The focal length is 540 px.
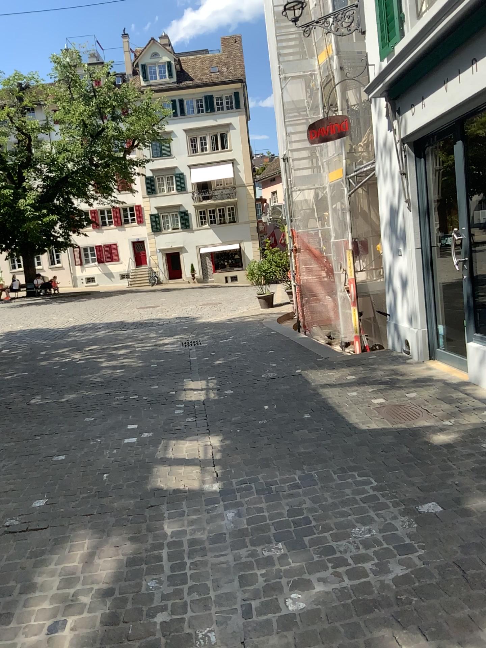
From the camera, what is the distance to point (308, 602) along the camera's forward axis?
221 centimetres

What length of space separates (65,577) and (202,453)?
5.40ft

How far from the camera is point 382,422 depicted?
13.9 feet

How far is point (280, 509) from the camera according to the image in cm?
304

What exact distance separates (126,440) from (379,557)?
2.64 m

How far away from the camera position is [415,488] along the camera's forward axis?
3.06 m

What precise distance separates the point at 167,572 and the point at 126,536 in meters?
0.46

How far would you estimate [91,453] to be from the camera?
4316 millimetres

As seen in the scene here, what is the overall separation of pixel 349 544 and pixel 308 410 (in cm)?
230

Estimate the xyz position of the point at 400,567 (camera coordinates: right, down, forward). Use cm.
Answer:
(68, 106, 236)

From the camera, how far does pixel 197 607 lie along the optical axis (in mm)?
2270

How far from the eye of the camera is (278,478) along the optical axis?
347 centimetres

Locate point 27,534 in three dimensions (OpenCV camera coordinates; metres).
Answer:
(-1.21, 1.19, 3.04)

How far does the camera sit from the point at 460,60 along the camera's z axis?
4.49 meters

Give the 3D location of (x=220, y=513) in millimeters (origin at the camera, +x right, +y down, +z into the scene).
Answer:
(-135, 1087, 3080)

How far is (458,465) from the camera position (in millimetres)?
3277
